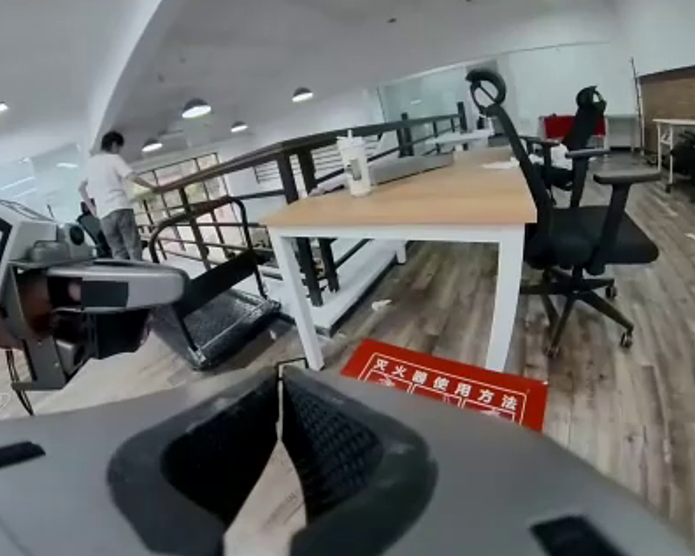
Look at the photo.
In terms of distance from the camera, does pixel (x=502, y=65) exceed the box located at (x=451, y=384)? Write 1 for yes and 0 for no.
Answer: 1
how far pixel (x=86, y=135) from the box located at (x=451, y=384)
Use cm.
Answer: 584 cm.
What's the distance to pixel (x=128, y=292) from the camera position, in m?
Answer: 0.15 m.
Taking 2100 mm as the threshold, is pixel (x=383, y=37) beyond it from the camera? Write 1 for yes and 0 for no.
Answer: 1
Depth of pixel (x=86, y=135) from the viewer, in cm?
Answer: 280 cm.
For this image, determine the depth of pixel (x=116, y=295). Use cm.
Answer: 15 cm.
